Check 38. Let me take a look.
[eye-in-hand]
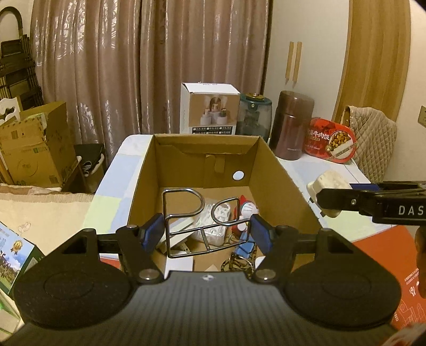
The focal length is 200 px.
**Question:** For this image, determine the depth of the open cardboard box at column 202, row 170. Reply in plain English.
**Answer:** Roughly 41.6 cm.

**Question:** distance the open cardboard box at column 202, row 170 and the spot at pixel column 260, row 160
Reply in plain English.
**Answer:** Estimated: 12.1 cm.

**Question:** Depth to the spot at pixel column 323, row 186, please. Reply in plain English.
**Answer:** It's roughly 16.7 cm from the lens.

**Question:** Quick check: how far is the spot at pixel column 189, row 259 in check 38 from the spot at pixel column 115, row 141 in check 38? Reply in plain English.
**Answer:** ~147.3 cm

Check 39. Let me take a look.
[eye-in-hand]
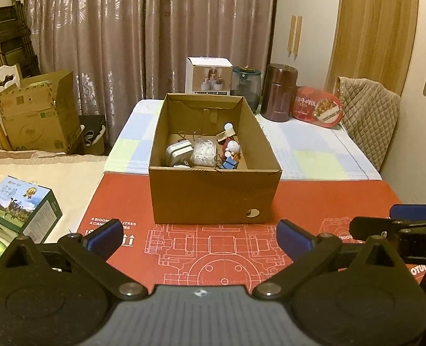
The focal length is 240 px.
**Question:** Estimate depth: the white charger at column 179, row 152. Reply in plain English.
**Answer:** Estimated at 52.0 cm.

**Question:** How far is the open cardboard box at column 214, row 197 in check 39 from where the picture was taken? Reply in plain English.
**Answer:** 39.0 cm.

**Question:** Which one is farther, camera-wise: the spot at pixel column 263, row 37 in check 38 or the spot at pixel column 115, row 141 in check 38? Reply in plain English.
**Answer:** The spot at pixel column 115, row 141 in check 38, by depth.

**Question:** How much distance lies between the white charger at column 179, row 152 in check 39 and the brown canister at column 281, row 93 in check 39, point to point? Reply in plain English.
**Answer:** About 45.3 cm, straight-line.

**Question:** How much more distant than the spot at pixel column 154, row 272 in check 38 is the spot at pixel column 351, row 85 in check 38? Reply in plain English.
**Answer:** 51.0 cm behind.

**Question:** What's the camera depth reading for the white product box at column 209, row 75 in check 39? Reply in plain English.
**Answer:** Approximately 70.7 cm.

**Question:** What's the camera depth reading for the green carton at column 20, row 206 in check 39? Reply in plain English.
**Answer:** Around 56.6 cm.

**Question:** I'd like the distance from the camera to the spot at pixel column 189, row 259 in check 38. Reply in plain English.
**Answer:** I'd estimate 27.4 cm.

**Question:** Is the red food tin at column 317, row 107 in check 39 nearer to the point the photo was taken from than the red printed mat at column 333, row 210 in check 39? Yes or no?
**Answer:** No

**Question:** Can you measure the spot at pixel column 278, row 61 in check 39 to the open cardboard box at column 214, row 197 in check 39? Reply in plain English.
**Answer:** Just about 130.8 cm.

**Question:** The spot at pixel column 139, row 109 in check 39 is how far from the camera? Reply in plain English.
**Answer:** Somewhere near 80.8 cm.

